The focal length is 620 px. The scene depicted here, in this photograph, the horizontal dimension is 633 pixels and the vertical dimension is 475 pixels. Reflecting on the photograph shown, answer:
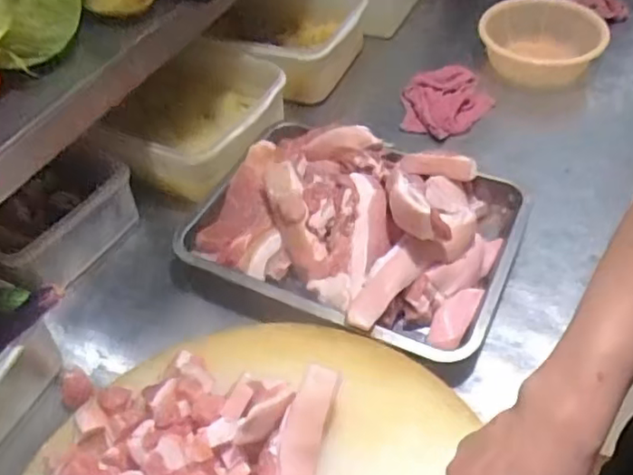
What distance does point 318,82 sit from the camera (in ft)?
2.825

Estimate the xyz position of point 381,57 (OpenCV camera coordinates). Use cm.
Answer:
(11.2, -30.7, 105.3)

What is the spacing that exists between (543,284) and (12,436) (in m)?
0.561

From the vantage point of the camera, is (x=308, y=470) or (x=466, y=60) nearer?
(x=308, y=470)

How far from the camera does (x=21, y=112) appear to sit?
55.1 cm

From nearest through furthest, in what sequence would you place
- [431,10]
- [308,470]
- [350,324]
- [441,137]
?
[308,470], [350,324], [441,137], [431,10]

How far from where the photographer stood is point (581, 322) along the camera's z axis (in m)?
0.371

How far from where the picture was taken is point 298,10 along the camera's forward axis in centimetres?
96.5

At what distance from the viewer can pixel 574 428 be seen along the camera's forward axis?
342mm

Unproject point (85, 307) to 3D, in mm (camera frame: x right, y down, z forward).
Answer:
(-245, 74, 681)

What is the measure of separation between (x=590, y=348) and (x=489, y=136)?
0.562m

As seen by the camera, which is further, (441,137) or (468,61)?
(468,61)

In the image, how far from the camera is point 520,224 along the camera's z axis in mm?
689

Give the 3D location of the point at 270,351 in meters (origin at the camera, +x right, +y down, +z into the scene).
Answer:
(-0.043, 0.107, 0.593)

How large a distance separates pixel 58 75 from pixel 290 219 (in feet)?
0.850

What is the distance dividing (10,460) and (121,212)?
0.903 feet

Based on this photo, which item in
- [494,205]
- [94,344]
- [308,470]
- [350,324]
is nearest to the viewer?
[308,470]

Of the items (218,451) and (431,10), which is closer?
(218,451)

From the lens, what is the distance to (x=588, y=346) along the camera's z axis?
357 millimetres

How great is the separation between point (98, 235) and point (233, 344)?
0.239 metres

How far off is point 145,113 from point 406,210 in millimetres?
400

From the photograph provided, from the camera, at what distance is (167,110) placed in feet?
2.729

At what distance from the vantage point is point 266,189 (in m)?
0.685
